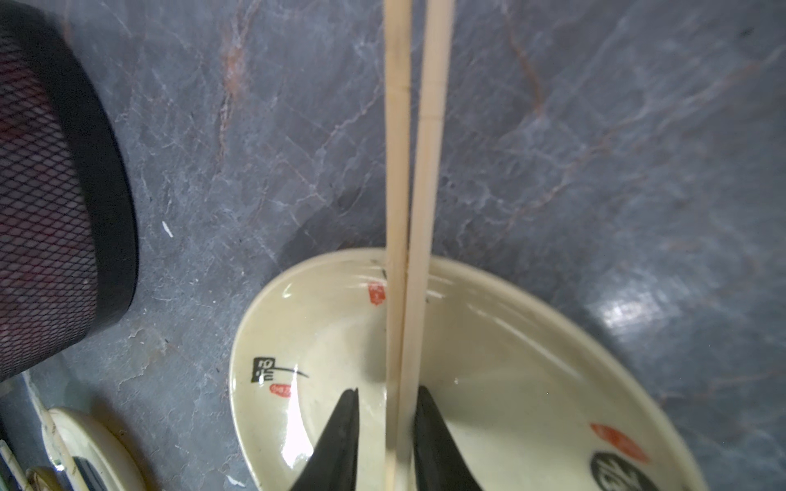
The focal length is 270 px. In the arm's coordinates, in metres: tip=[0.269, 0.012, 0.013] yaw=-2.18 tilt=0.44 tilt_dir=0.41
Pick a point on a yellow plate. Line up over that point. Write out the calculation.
Yellow plate: pixel (552, 418)
Going straight down, the gripper lands at: (392, 388)
Offset right in the image ≈ 0.048 m
Offset up in the image ≈ 0.009 m (as if seen from straight overhead; perspective puts the point's pixel below the landing spot)
Image right, in the arm's axes = (cos(yaw), sin(yaw)) = (cos(-2.18), sin(-2.18)) = (-0.572, -0.820)
Image up, in the arm's axes = (-sin(yaw), cos(yaw)) = (0.820, -0.572)
Move = offset right * image right + offset up * image up = 0.048 * (-0.572, -0.820) + 0.009 * (0.820, -0.572) = (-0.020, -0.045) m
Goal = tip + move = (0.269, 0.012) + (-0.020, -0.045) = (0.249, -0.033) m
Length of the move = sqrt((-0.020)^2 + (-0.045)^2) = 0.049 m
Lined up before the move (within 0.02 m)? 0.049 >= 0.02, so no
